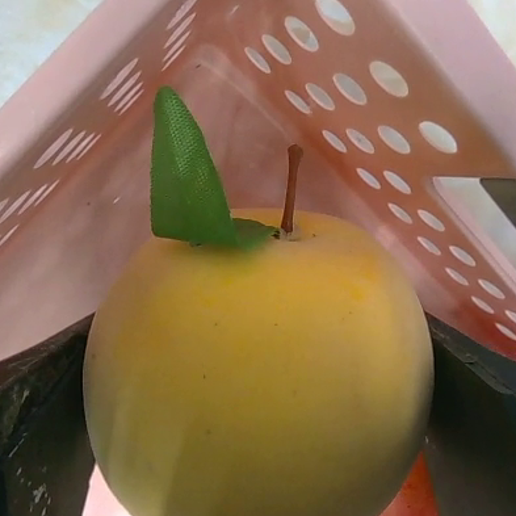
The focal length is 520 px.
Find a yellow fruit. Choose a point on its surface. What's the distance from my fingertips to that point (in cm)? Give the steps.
Where the fingertips would meet: at (262, 316), depth: about 14.9 cm
Yellow fruit: at (250, 347), depth: about 9.0 cm
Ahead = object depth - fingertip depth = 9.0 - 14.9 = -5.9 cm
Right of the fingertips: about -0.1 cm
Down from the fingertips: about -0.2 cm
Distance = sqrt(ahead^2 + right^2 + down^2) = sqrt((-5.9)^2 + (-0.1)^2 + (-0.2)^2) = 5.9 cm
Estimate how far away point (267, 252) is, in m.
0.101
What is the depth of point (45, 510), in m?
0.098
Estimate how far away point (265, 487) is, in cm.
8.9
